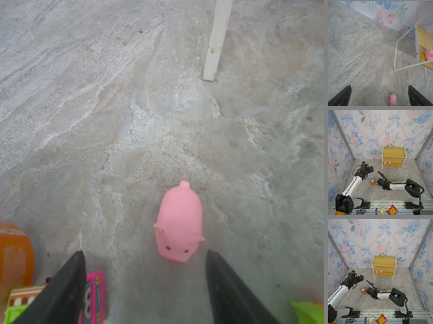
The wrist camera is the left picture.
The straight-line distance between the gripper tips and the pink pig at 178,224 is 0.038 metres.
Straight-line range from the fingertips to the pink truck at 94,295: 0.055 metres.
